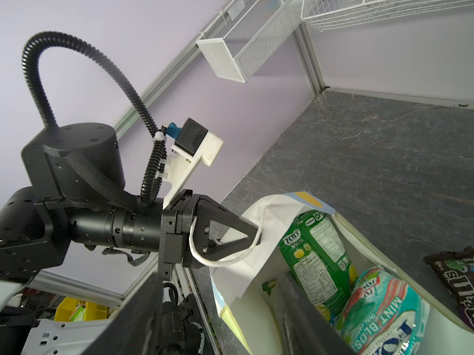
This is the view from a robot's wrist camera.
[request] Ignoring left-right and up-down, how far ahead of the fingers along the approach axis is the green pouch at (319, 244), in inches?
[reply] approximately 5.6 inches
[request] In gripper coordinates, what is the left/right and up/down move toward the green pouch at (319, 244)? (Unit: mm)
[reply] 138 millimetres to the right, 118 millimetres down
